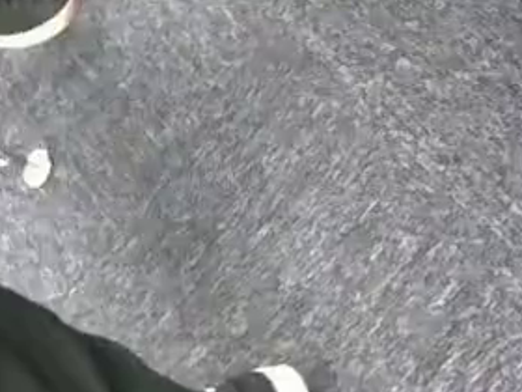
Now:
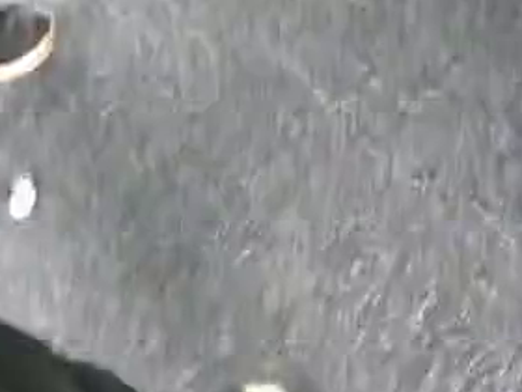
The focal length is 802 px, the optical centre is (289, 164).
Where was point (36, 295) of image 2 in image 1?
[49, 266]
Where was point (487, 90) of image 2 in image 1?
[518, 76]
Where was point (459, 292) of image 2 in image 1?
[482, 279]
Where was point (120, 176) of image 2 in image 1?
[137, 149]
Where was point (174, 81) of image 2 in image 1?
[194, 54]
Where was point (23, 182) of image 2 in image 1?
[38, 151]
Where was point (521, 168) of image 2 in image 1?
out of view
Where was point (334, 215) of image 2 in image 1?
[355, 197]
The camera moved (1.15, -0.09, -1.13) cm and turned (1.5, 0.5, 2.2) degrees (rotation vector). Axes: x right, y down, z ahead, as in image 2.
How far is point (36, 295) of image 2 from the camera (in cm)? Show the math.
Same point in image 1: (49, 266)
Lens distortion: small
Corrected for the turn = (49, 266) rotated by (-1.5, -0.5, -2.2) degrees = (45, 297)
Shift in x = 45 - 36 = 9 px, too small to triangulate
Estimated depth ≈ 75.7 cm
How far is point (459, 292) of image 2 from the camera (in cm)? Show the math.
Same point in image 1: (482, 279)
Lens distortion: small
Corrected for the turn = (482, 279) rotated by (-1.5, -0.5, -2.2) degrees = (480, 293)
Shift in x = 480 - 459 = 21 px
Pixels from centre = 480 - 289 = 191 px
Depth = (focal length × move right - pixels from centre × move ahead) / shift = (802 × 1.15 - 191 × (-1.13)) / 21 = (922.3 - (-215.83)) / 21 = 1138.13 / 21 = 54.2 cm
